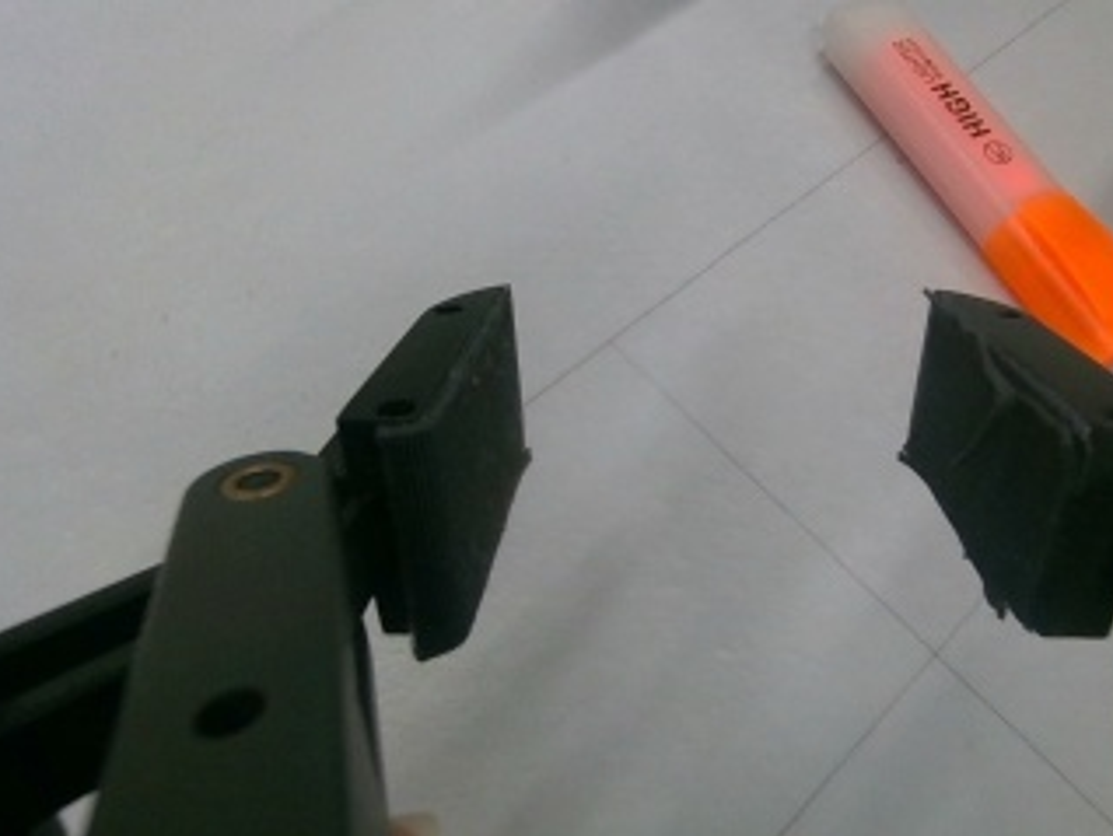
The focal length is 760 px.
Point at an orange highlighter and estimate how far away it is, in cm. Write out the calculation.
Location: (1058, 257)
Opposite edges: (953, 215), (1023, 151)
Size in pixels = √((1023 − 953)² + (215 − 151)²) = 95 px
Real size ≈ 2.2 cm
Depth = focal length × real size / size in pixels = 760 × 2.2 / 95 = 17.6 cm
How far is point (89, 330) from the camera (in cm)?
16.4
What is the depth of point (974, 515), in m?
0.095
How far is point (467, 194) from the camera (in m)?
0.187
